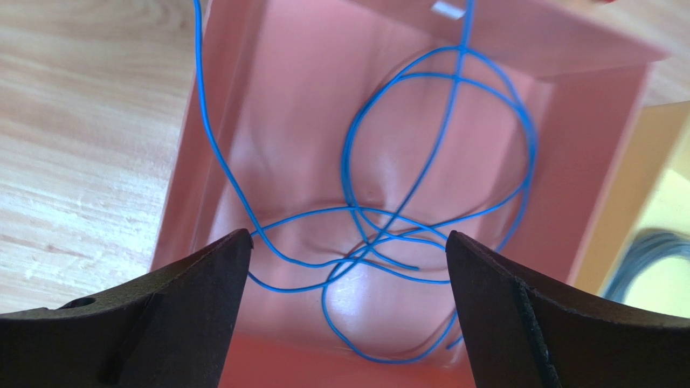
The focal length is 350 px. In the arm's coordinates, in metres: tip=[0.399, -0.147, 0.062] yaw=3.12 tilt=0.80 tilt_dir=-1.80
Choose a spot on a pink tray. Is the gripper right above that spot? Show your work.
Pink tray: pixel (202, 145)
Going straight down, the gripper lands at: (330, 223)
Error right in the picture ≈ -0.061 m
Error up in the picture ≈ 0.041 m
Picture right, in the arm's axes = (cos(yaw), sin(yaw)) = (cos(3.12), sin(3.12)) = (-1.000, 0.022)
Picture up, in the arm's axes = (-sin(yaw), cos(yaw)) = (-0.022, -1.000)
Move = error right · picture right + error up · picture up = -0.061 · (-1.000, 0.022) + 0.041 · (-0.022, -1.000) = (0.060, -0.042) m
New position = tip + move = (0.399, -0.147) + (0.060, -0.042) = (0.459, -0.189) m
Length of the move = √(0.060² + (-0.042)²) = 0.073 m
Lined up (within 0.02 m)? 0.073 ≥ 0.02, so no
